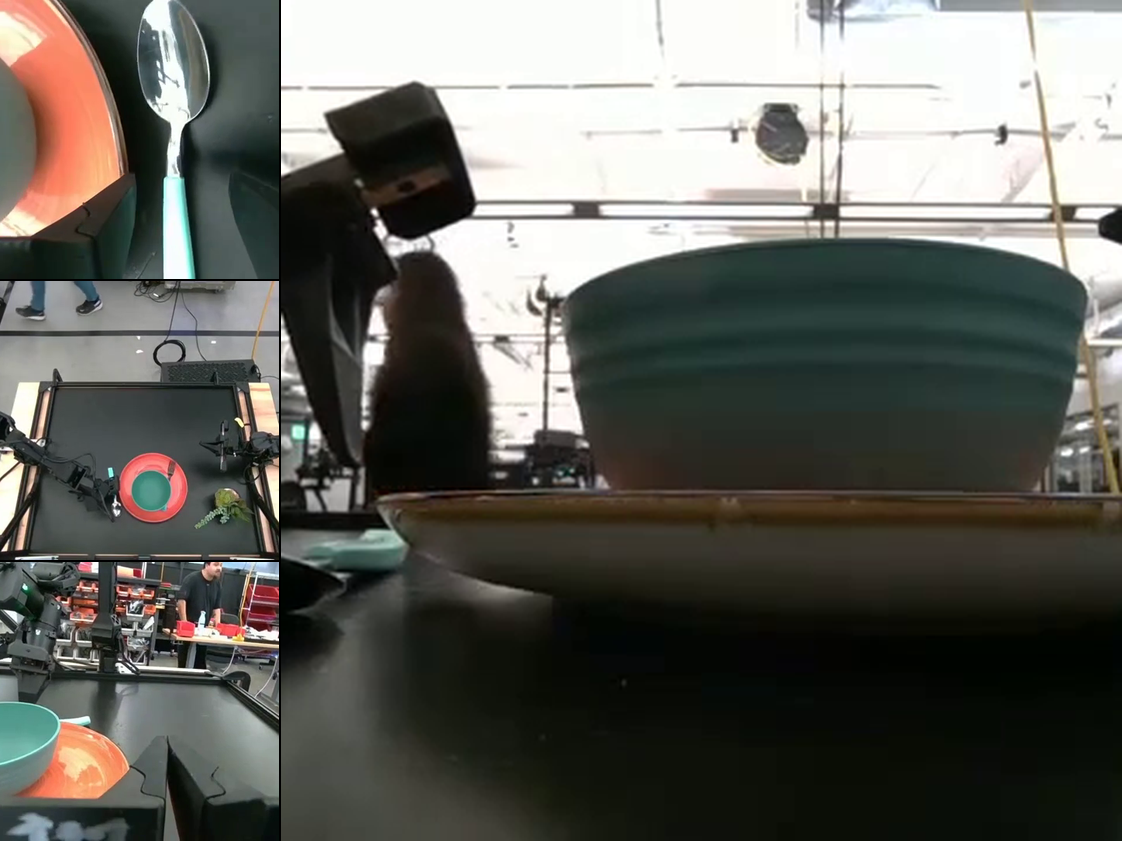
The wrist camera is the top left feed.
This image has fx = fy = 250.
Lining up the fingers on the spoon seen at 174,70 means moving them 4 millimetres to the left and 47 millimetres up.
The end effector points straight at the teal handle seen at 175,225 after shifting 3 millimetres to the left and 23 millimetres down.
